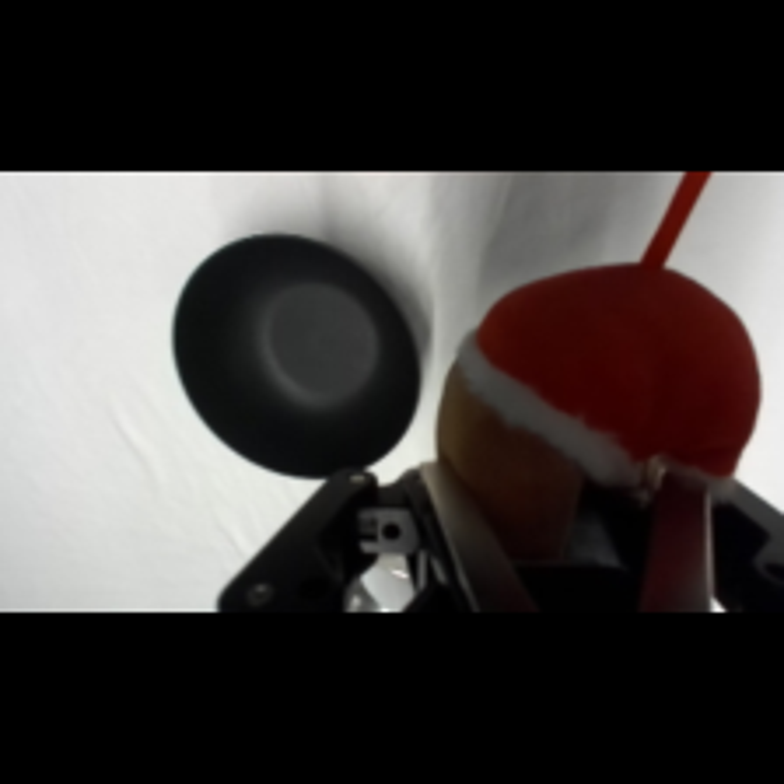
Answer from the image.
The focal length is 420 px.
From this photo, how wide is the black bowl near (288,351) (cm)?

17.3

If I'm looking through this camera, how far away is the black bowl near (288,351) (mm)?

342

